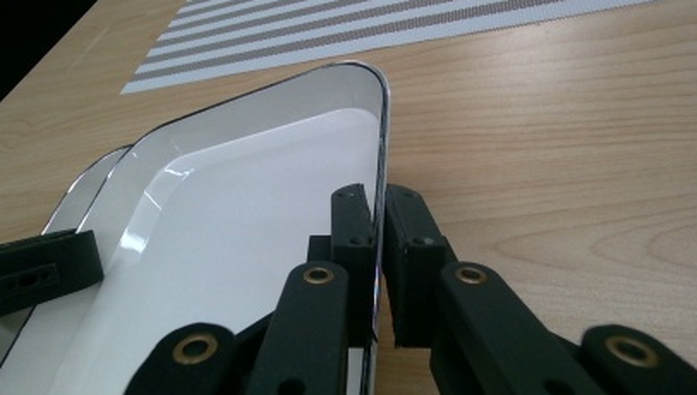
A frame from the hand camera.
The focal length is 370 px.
How far is point (167, 227) from where the picture was taken, in centimeters? No need to be exact. -> 18cm
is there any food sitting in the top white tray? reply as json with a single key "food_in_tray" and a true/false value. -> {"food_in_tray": false}
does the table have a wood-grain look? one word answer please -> yes
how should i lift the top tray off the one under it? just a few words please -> grip opposite rims, lift it level
